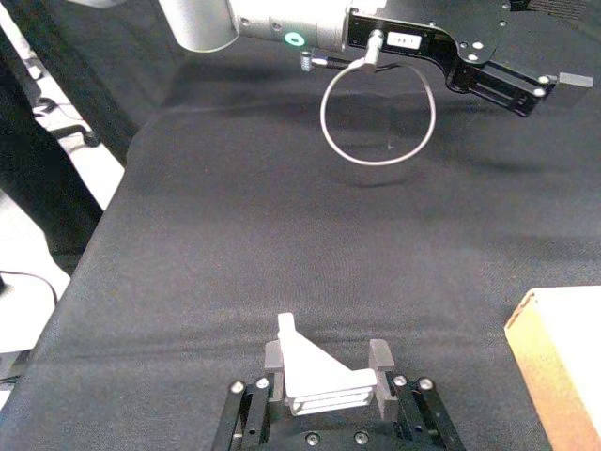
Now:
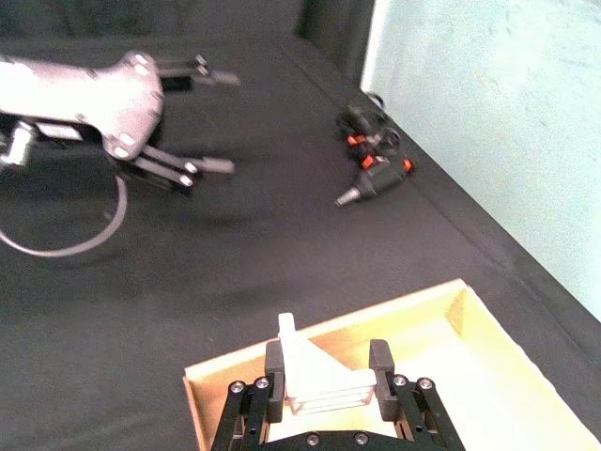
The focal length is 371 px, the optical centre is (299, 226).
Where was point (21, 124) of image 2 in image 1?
[375, 33]
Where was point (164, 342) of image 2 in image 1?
[463, 267]
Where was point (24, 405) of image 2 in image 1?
[342, 288]
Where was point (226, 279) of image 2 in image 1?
[521, 222]
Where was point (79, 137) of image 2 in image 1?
[418, 48]
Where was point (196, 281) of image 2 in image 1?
[488, 218]
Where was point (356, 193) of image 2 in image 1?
out of view
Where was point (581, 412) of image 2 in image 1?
out of view
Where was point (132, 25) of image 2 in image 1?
out of view
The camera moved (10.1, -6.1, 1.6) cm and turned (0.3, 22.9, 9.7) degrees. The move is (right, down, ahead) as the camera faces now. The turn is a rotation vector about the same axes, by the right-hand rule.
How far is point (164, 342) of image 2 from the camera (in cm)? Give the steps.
Same point in image 1: (463, 267)
Lens distortion: small
With the camera's turn undone = (463, 267) rotated by (-0.3, -22.9, -9.7) degrees = (310, 251)
Disparity in x = 310 - 164 = 146 px
Pixels from centre = 310 - 299 = 11 px
Depth = (focal length × move right - pixels from centre × move ahead) / disparity = (371 × 10.1 - 11 × 1.6) / 146 = (3747.1 - 17.6) / 146 = 3729.5 / 146 = 25.5 cm
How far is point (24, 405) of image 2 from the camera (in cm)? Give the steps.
Same point in image 1: (342, 288)
Lens distortion: small
With the camera's turn undone = (342, 288) rotated by (-0.3, -22.9, -9.7) degrees = (202, 296)
Disparity in x = 202 - 24 = 178 px
Pixels from centre = 202 - 299 = -97 px
Depth = (focal length × move right - pixels from centre × move ahead) / disparity = (371 × 10.1 - (-97) × 1.6) / 178 = (3747.1 - (-155.2)) / 178 = 3902.3 / 178 = 21.9 cm
